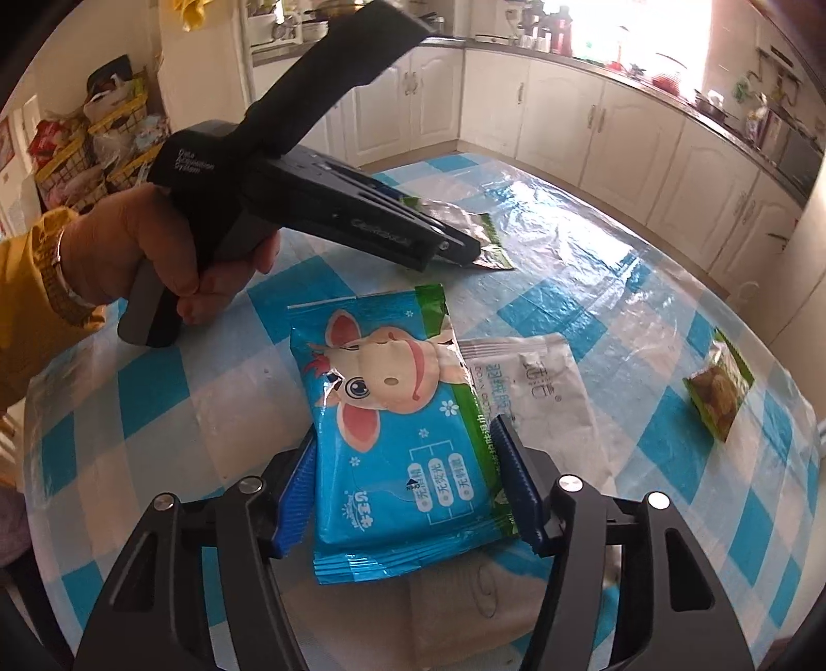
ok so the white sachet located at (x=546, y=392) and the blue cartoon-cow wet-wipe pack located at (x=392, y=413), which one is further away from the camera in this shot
The white sachet.
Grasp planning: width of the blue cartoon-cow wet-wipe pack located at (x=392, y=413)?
5.8 cm.
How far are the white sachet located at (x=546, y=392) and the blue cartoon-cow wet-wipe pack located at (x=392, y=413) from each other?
7.2 cm.
